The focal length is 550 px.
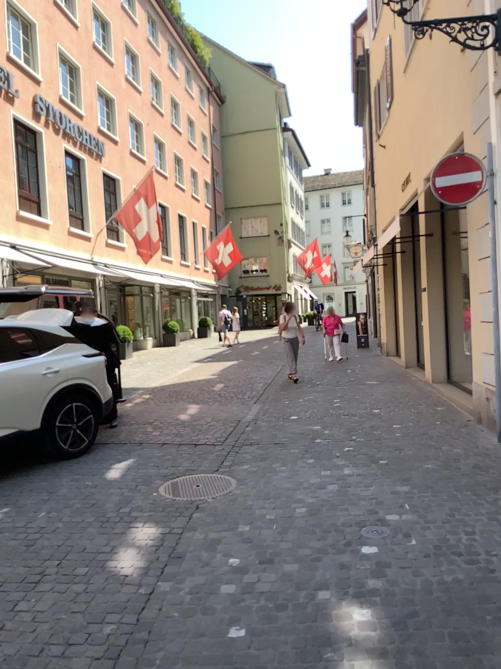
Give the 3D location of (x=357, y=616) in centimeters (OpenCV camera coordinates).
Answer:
(53, 141, 274)

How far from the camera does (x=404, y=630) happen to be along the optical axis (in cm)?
261

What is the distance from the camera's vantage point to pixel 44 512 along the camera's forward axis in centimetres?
447

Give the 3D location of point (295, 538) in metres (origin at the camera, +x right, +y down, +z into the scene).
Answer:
(0.29, 1.39, 3.74)

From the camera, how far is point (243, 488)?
4820 mm

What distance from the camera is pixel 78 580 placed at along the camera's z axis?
3309 mm

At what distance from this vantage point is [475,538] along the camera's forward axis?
3521mm

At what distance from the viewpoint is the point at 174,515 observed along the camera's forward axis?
430cm

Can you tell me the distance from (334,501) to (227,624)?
5.79 feet

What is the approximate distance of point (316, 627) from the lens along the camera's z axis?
106 inches

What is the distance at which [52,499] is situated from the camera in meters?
4.76

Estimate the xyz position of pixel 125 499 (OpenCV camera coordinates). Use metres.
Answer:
(-1.07, 1.41, 4.67)

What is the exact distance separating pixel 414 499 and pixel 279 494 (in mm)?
1095

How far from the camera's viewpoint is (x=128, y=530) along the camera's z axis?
4031mm
